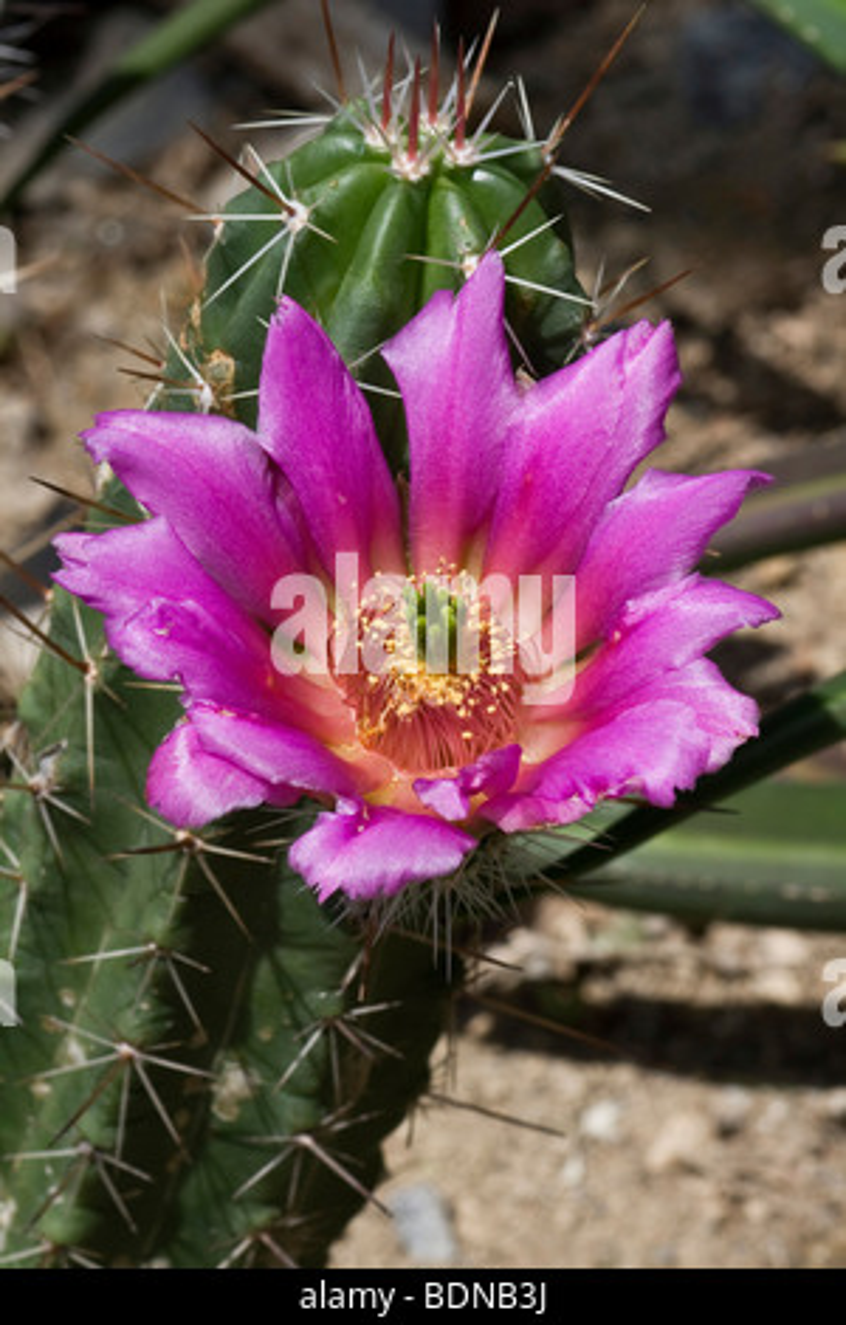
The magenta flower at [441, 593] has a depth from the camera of 12 inches.
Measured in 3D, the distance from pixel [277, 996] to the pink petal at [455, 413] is 3 inches.
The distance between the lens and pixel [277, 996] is 13 inches.
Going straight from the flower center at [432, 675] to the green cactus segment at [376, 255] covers 2 inches.
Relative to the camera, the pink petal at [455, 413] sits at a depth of 11 inches.
